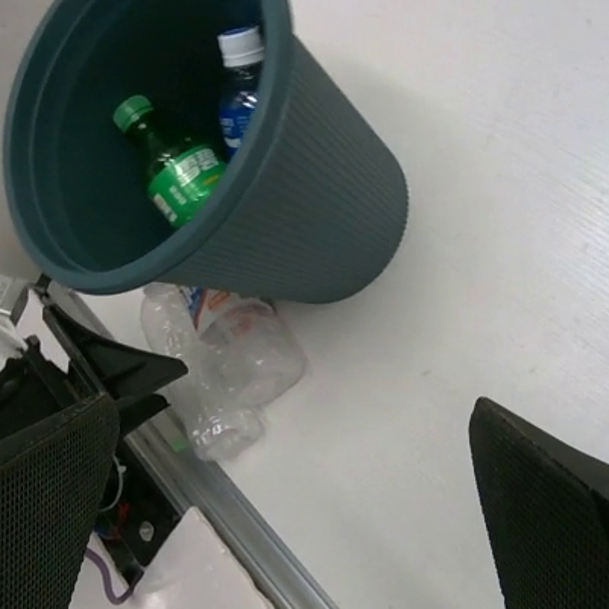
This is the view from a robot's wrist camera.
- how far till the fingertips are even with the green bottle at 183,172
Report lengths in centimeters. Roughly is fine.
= 28
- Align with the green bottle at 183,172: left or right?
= left
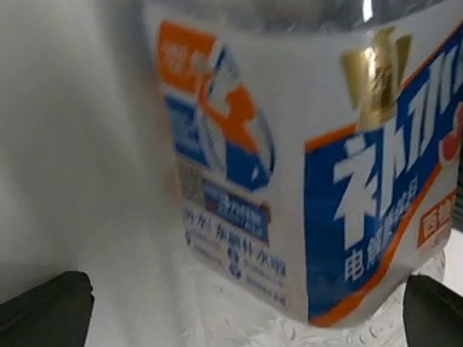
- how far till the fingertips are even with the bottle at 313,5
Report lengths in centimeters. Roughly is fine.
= 1
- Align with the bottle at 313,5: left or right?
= right
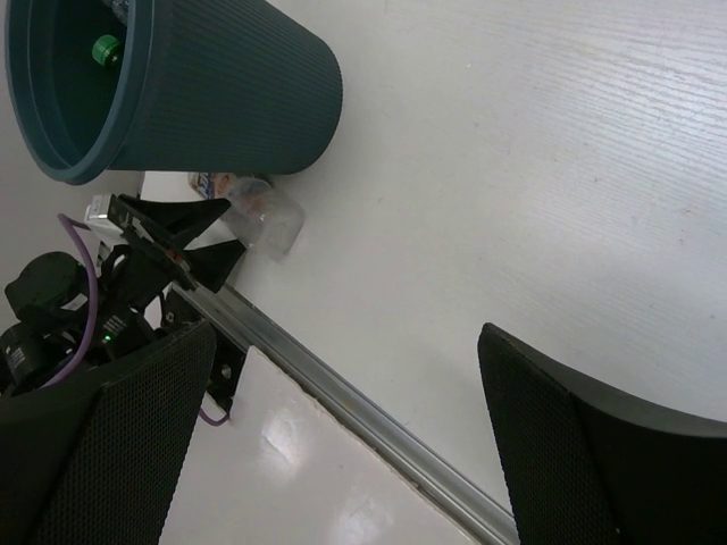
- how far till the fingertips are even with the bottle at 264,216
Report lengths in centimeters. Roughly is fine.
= 30
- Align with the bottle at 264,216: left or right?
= left
